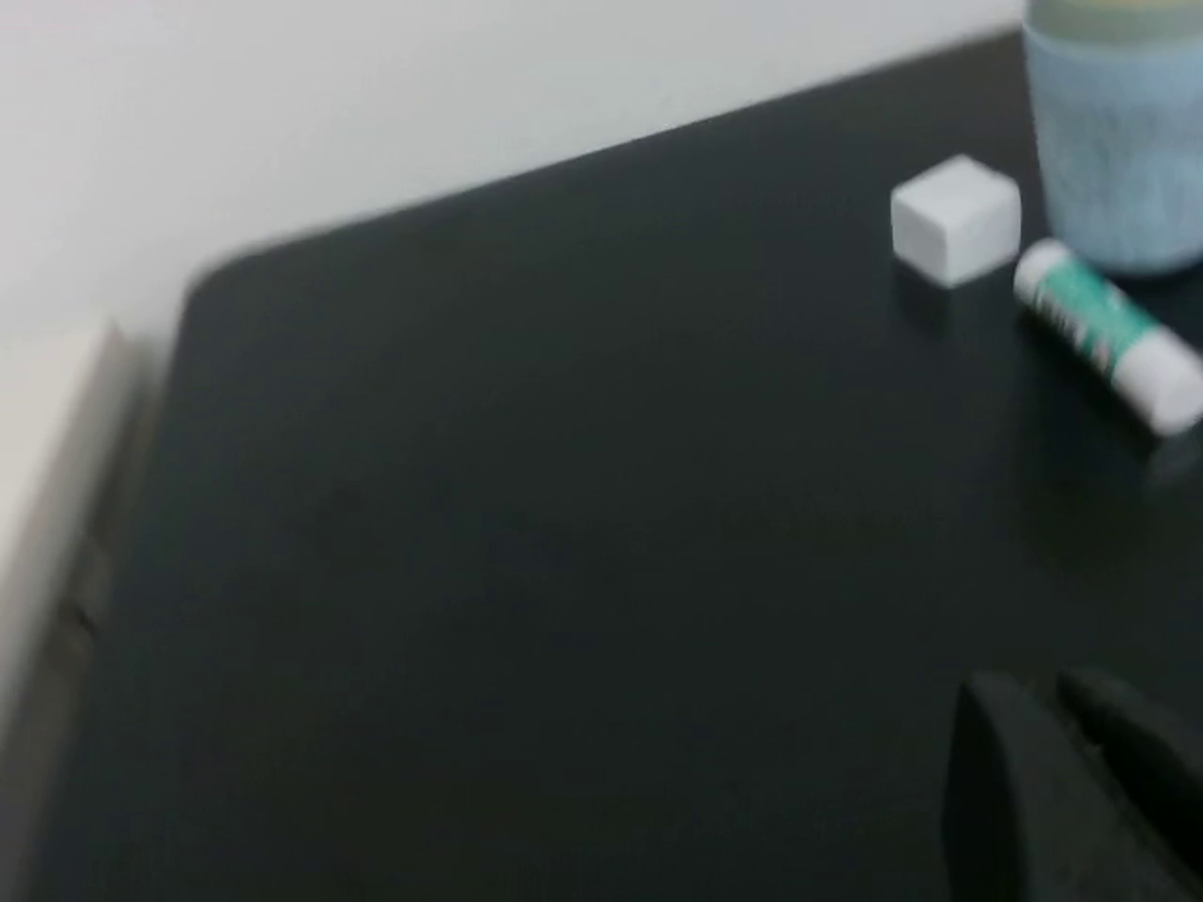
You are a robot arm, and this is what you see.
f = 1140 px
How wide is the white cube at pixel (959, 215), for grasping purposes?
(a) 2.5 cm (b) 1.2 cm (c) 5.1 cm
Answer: (c)
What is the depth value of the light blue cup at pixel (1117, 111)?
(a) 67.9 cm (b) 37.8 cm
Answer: (b)
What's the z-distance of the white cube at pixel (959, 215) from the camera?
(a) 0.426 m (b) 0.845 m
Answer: (a)
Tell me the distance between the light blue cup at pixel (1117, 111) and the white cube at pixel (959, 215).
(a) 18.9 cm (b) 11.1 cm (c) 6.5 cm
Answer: (c)
